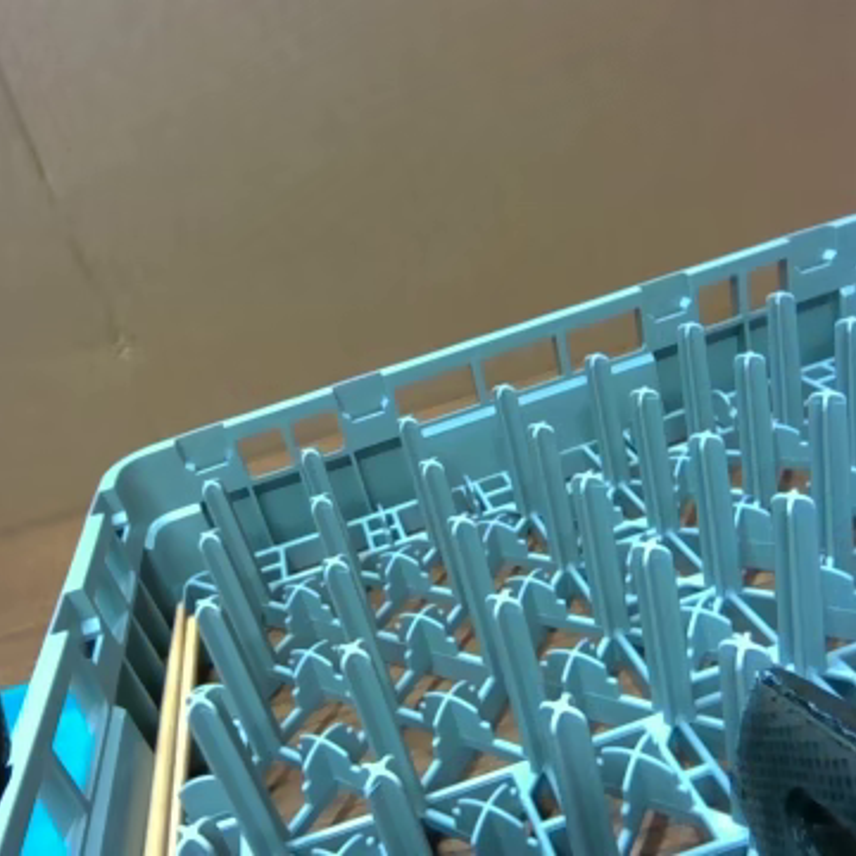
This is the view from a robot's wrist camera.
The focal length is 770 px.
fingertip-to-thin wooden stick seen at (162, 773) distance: 24.0 centimetres
